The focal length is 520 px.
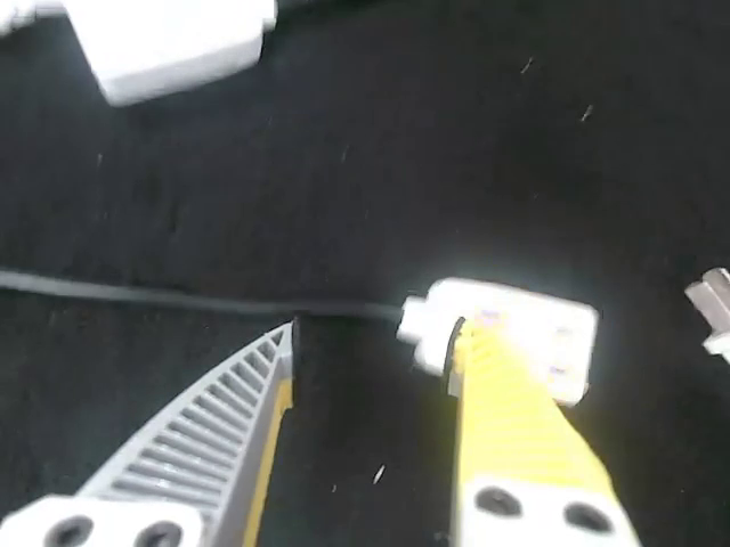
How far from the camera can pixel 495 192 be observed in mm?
185

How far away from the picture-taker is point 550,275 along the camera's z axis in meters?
0.18

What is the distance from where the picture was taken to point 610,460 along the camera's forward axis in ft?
0.59

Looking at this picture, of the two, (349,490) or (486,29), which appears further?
(486,29)

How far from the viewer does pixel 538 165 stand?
0.623 feet

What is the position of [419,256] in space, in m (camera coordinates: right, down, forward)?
(0.023, -0.003, 0.176)

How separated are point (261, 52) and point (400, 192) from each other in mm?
67

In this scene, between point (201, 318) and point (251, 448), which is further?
point (201, 318)

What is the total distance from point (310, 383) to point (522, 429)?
86 mm

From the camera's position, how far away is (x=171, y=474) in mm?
81

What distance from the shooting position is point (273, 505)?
0.516ft

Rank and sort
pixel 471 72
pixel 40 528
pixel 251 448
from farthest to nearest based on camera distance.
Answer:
pixel 471 72 > pixel 251 448 > pixel 40 528

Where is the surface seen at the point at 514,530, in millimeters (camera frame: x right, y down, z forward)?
(22, 35, 69)

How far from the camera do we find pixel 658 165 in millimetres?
199

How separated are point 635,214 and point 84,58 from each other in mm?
198

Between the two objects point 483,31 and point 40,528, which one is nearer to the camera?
point 40,528

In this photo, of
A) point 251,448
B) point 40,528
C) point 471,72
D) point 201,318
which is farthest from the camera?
point 471,72

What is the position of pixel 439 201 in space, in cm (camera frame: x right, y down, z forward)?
(3.1, -2.3, 18.0)

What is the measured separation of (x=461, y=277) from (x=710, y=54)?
0.15 m

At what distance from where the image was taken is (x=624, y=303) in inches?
7.41

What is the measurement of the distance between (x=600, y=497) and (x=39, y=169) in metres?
0.17

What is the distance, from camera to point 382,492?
0.537 ft

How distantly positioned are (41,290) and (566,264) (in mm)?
171
